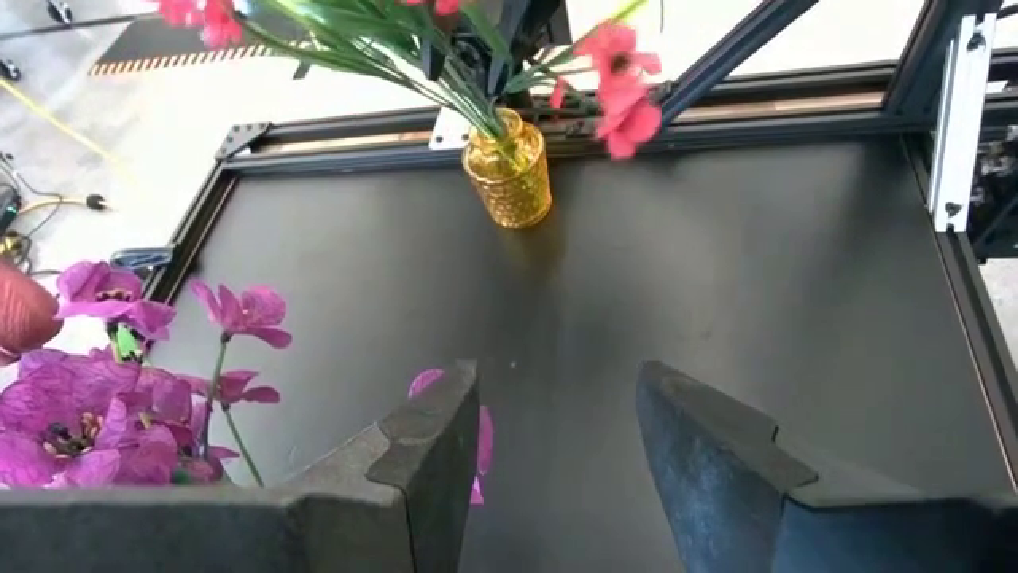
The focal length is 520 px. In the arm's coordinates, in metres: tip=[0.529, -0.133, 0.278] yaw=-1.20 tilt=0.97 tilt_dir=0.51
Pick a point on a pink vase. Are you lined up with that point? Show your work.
Pink vase: at (29, 327)
Where the gripper would land if lowered straight down: (617, 560)
Error right in the picture ≈ -0.188 m
Error up in the picture ≈ 0.046 m
Picture right, in the arm's axes = (cos(yaw), sin(yaw)) = (cos(-1.20), sin(-1.20)) = (0.362, -0.932)
Picture up, in the arm's axes = (-sin(yaw), cos(yaw)) = (0.932, 0.362)
Move = error right × picture right + error up × picture up = -0.188 × (0.362, -0.932) + 0.046 × (0.932, 0.362) = (-0.025, 0.192) m
Target = tip + move = (0.529, -0.133) + (-0.025, 0.192) = (0.504, 0.059) m
Distance to move = √((-0.025)² + 0.192²) = 0.194 m
Lined up (within 0.02 m)? 0.194 ≥ 0.02, so no
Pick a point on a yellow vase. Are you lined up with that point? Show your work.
Yellow vase: at (503, 161)
Where the gripper would land if lowered straight down: (617, 560)
Error right in the picture ≈ -0.059 m
Error up in the picture ≈ 0.298 m
Picture right, in the arm's axes = (cos(yaw), sin(yaw)) = (cos(-1.20), sin(-1.20)) = (0.362, -0.932)
Picture up, in the arm's axes = (-sin(yaw), cos(yaw)) = (0.932, 0.362)
Move = error right × picture right + error up × picture up = -0.059 × (0.362, -0.932) + 0.298 × (0.932, 0.362) = (0.256, 0.163) m
Target = tip + move = (0.529, -0.133) + (0.256, 0.163) = (0.785, 0.030) m
Distance to move = √(0.256² + 0.163²) = 0.303 m
Lined up (within 0.02 m)? 0.303 ≥ 0.02, so no
